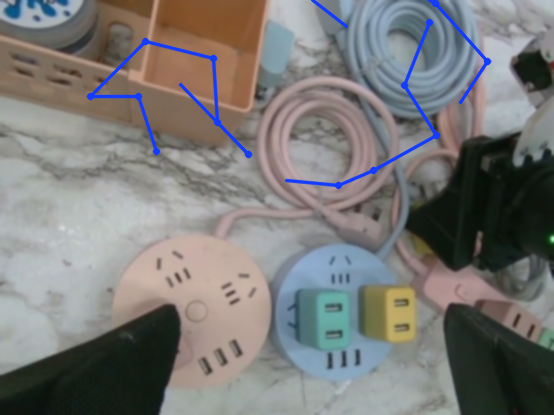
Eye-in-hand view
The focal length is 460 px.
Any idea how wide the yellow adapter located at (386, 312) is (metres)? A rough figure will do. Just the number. 0.04
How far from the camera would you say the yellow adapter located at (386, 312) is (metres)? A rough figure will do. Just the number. 0.32
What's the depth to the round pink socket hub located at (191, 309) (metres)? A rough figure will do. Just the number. 0.32
